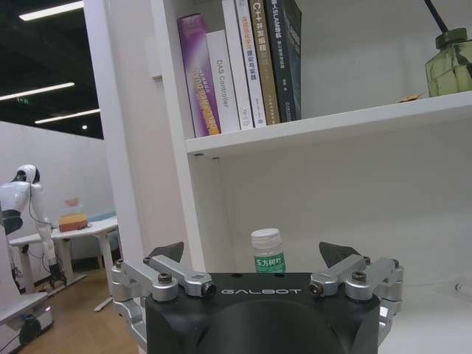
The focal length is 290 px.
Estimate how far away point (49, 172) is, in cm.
392.6
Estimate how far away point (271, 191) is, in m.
0.635
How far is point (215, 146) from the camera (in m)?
0.402
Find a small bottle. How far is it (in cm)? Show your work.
Location: (266, 240)
Opposite edges: (254, 253), (281, 249)
Apparent size = sqrt((281 - 254)^2 + (253 - 249)^2) = 27 px
Physical size ≈ 3.7 cm
Depth = focal length * physical size / apparent size = 290 * 3.7 / 27 = 39.7 cm
